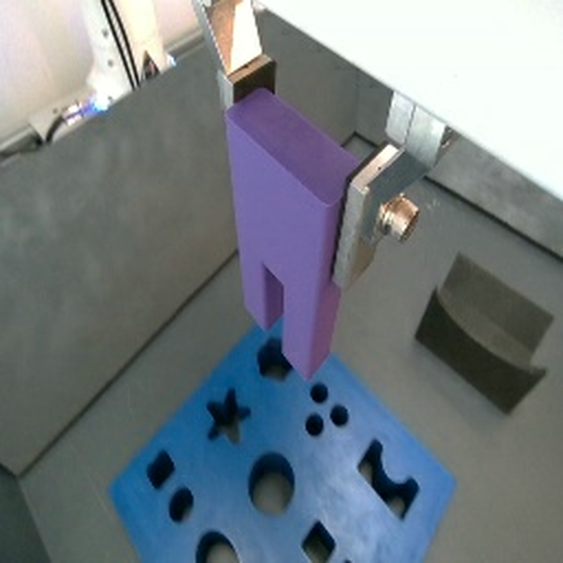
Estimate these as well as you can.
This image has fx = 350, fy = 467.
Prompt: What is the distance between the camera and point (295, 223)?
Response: 131 mm

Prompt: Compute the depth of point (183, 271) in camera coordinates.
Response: 467 mm

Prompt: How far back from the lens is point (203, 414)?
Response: 348 mm

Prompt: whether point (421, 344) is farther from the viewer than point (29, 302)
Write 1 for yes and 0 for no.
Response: 1

